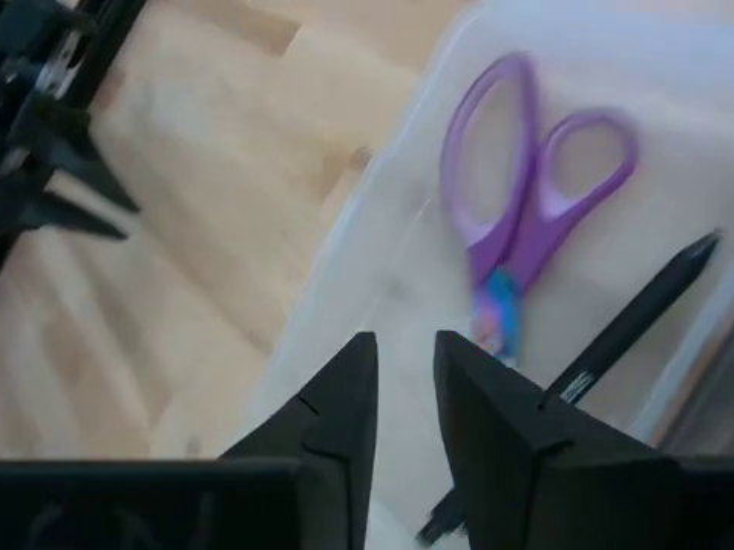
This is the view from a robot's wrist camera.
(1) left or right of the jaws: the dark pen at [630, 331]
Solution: right
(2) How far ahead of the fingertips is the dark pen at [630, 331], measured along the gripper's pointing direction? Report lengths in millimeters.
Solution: 57
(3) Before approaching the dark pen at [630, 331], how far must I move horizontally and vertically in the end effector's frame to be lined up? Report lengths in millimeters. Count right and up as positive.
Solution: 80, -22
